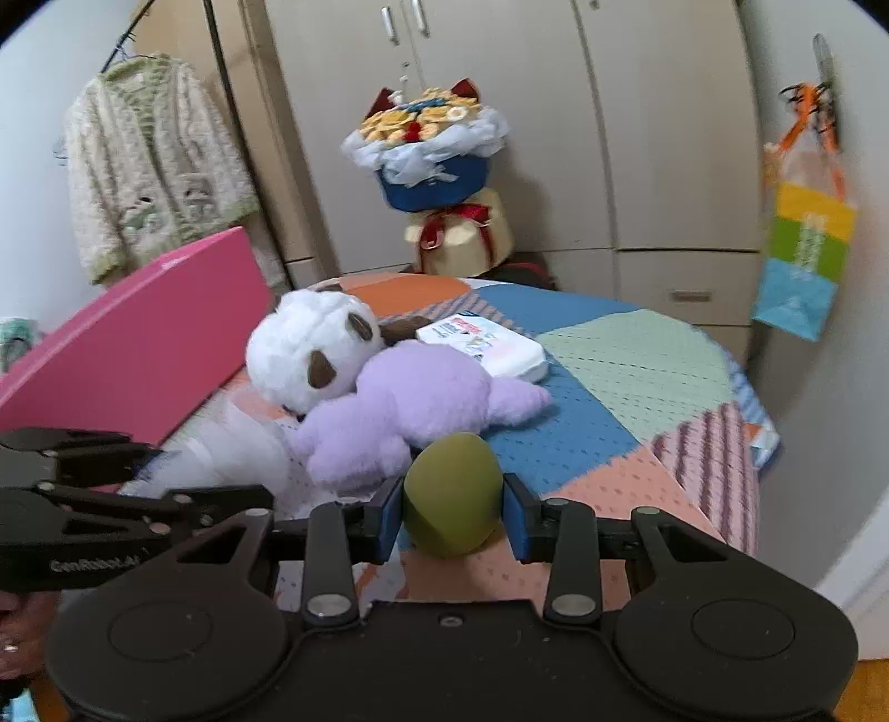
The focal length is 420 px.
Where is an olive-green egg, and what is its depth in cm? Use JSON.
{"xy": [455, 482], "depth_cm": 12.5}
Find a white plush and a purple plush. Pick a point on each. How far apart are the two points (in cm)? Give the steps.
White plush: pixel (310, 322), depth ≈ 21.0 cm
Purple plush: pixel (418, 394), depth ≈ 19.2 cm
Gap across the image ≈ 7.1 cm
Depth gap = 21.0 - 19.2 = 1.8 cm
Straight-line distance = sqrt(gap across the image^2 + depth gap^2) = sqrt(7.1^2 + 1.8^2) = 7.3 cm
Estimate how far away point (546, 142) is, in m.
0.717
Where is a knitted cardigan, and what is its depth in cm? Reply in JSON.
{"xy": [159, 176], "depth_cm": 80.3}
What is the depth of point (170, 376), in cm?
26.8
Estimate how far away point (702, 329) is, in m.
0.845
